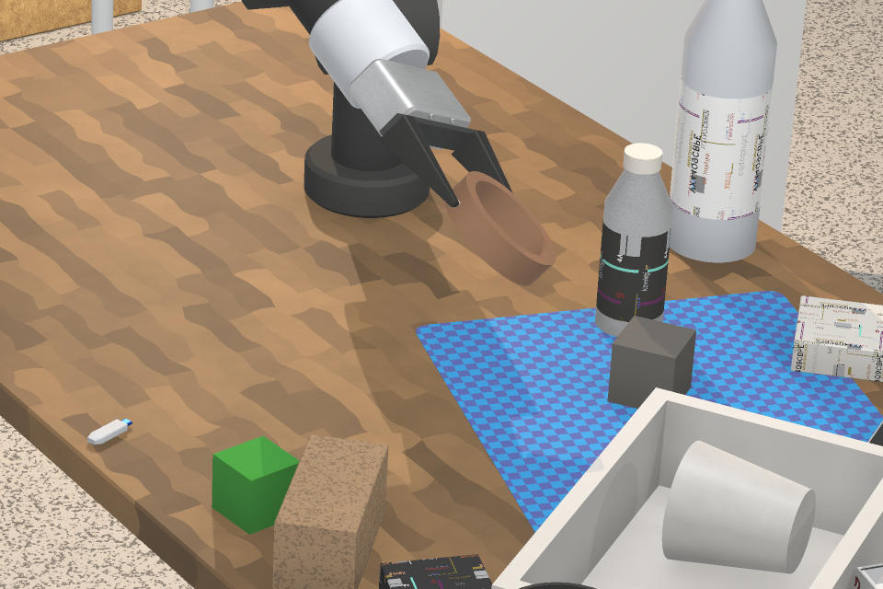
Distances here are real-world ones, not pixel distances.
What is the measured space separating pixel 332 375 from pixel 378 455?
22.5cm

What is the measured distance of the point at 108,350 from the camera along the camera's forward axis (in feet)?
8.403

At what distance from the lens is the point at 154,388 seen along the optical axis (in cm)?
251.1

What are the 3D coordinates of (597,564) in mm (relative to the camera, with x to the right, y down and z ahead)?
(110, 190, 2315)

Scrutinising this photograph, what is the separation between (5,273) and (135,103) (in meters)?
0.349

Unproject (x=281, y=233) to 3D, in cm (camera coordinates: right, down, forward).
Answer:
(-13.4, -5.1, 275.4)

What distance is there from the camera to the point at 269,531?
92.08 inches

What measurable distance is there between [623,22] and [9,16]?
1.231 meters

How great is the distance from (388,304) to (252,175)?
0.257 metres

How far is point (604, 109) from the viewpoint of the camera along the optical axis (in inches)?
148.00

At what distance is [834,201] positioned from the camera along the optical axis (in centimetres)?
433.0

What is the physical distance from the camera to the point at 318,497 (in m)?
2.274

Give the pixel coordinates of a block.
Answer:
[650,361]

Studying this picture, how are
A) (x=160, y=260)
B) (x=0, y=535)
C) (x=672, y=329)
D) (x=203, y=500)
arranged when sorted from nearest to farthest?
1. (x=203, y=500)
2. (x=672, y=329)
3. (x=160, y=260)
4. (x=0, y=535)

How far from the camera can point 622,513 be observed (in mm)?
2343

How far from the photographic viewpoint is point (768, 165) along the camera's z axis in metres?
3.962

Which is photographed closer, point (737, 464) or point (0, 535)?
point (737, 464)

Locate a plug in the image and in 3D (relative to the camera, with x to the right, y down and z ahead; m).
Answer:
(108, 432), at (-0.247, 0.102, 2.439)

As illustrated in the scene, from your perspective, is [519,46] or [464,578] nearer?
[464,578]
